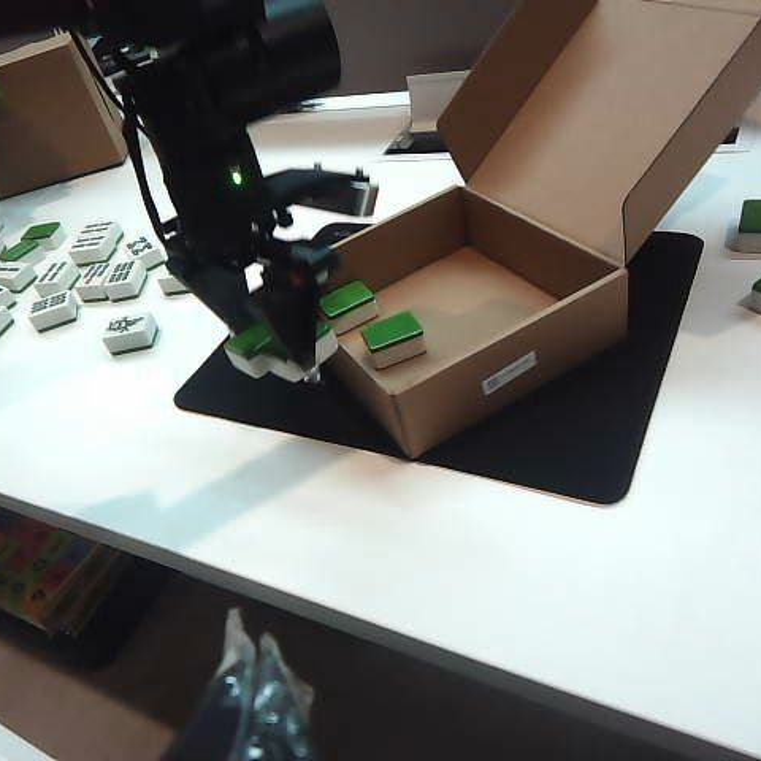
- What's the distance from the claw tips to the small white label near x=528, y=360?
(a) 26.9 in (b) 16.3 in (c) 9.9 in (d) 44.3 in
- b
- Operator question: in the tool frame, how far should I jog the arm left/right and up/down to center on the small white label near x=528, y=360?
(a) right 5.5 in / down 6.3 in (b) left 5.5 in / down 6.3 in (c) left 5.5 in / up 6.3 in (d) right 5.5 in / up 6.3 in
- a
